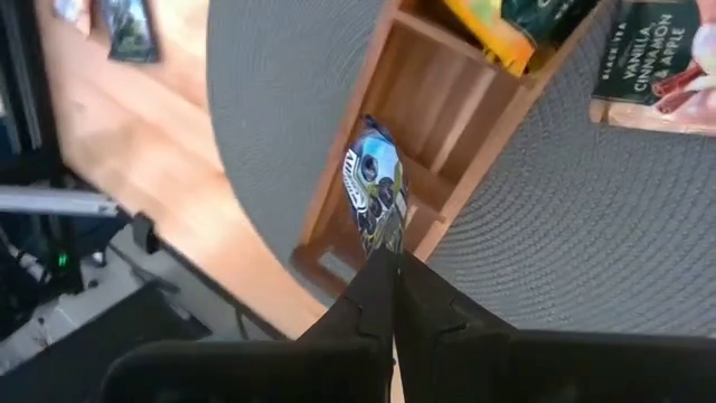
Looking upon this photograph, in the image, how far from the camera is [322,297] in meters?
0.332

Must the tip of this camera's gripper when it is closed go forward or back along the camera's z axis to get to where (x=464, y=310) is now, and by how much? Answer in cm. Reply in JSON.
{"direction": "back", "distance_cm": 4.1}

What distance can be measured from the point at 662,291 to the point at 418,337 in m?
0.201

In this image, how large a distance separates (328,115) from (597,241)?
18.4 centimetres

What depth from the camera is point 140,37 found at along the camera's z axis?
12.18 inches

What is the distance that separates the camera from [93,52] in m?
0.356

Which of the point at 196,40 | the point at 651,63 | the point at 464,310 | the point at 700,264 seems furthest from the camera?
the point at 196,40

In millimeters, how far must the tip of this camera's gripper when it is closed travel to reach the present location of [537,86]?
95

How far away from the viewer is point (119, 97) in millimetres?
366

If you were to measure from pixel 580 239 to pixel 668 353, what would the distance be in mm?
199

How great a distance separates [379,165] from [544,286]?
0.561 ft

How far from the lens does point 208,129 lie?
0.321 metres

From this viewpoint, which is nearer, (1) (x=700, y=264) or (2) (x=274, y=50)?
(1) (x=700, y=264)

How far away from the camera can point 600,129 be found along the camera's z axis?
182mm

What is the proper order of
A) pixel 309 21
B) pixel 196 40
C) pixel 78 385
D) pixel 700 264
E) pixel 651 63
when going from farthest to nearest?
pixel 78 385 > pixel 196 40 > pixel 309 21 > pixel 700 264 > pixel 651 63

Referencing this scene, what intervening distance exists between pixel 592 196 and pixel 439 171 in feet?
0.275

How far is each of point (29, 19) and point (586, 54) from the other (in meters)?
0.506

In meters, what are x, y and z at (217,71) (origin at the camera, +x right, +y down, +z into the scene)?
(-0.109, -0.105, 0.287)

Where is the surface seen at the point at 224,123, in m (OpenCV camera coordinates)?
(-0.110, -0.068, 0.307)

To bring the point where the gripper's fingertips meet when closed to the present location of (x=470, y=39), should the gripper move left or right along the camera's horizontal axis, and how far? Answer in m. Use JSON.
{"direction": "right", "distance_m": 0.039}

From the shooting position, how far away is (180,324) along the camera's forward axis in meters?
2.162

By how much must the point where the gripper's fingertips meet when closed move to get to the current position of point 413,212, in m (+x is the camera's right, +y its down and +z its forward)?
(0.022, -0.014, 0.092)

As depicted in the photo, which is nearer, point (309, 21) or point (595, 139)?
point (595, 139)

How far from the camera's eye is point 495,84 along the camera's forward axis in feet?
0.626

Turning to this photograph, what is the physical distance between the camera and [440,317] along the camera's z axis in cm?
6.6

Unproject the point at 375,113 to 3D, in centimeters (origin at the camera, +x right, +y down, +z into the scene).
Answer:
(1.2, -5.3, 21.3)

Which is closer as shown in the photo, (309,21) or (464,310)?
(464,310)
